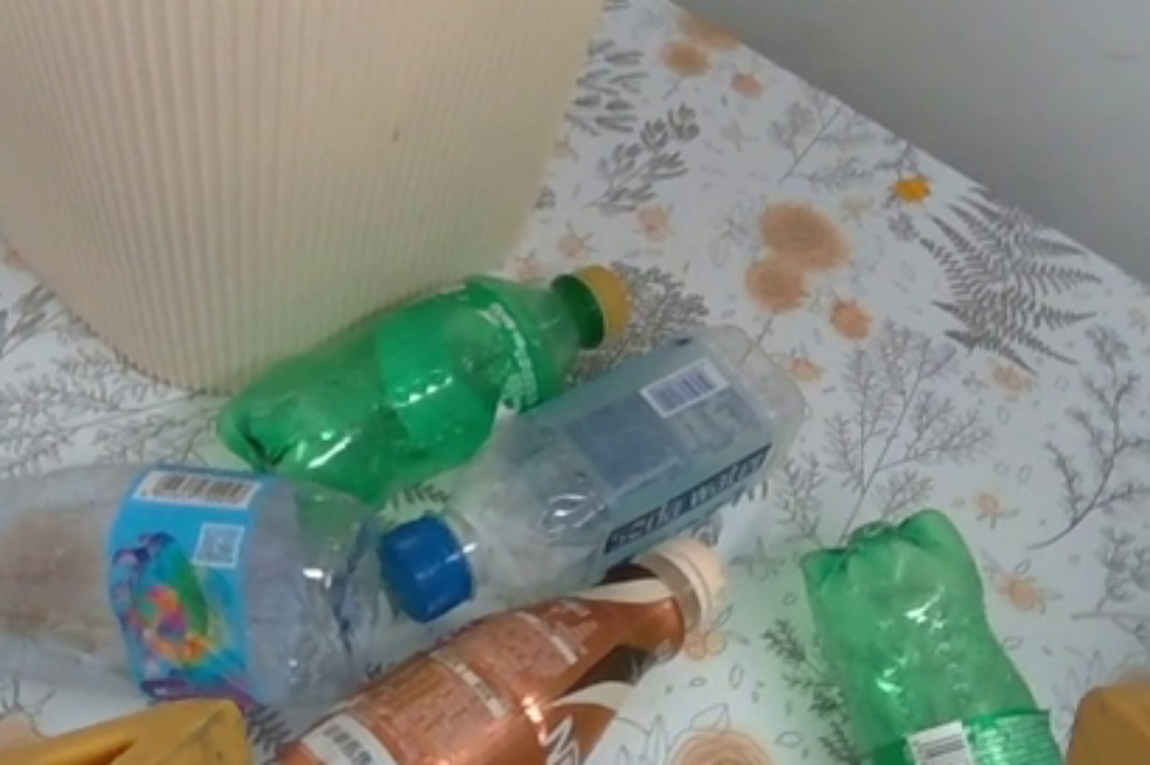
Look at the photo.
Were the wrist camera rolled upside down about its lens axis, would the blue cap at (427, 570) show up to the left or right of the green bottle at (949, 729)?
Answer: right
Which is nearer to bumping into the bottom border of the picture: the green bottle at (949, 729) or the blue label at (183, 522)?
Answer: the green bottle
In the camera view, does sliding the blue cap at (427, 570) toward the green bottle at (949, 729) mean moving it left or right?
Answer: right
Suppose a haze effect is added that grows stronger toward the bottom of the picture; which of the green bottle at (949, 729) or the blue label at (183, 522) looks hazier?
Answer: the green bottle
